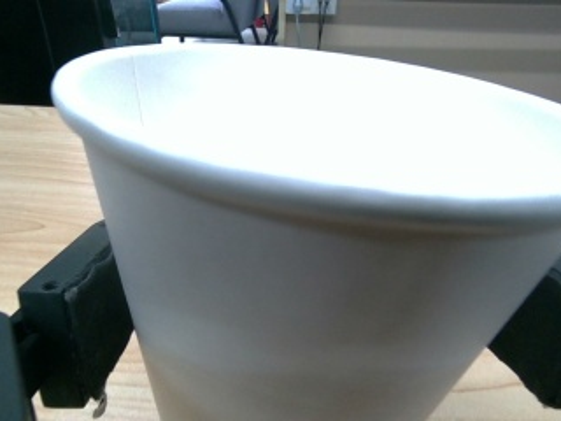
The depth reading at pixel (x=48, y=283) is 6 cm.
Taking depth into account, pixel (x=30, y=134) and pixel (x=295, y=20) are 119 cm apart.
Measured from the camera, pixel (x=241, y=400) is 6 cm away.
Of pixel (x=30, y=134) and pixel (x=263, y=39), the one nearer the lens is pixel (x=30, y=134).
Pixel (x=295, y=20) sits 132 cm from the camera.
